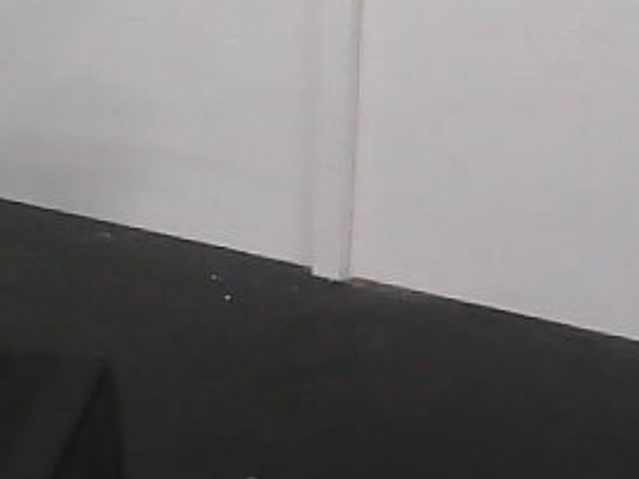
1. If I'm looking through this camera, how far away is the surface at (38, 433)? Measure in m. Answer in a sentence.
The distance between the lens and the surface at (38, 433) is 0.104 m.
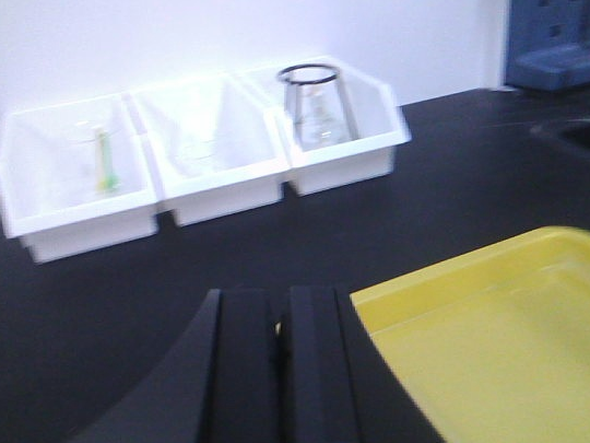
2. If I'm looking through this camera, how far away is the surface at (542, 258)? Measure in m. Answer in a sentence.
The distance between the lens and the surface at (542, 258) is 0.522 m.
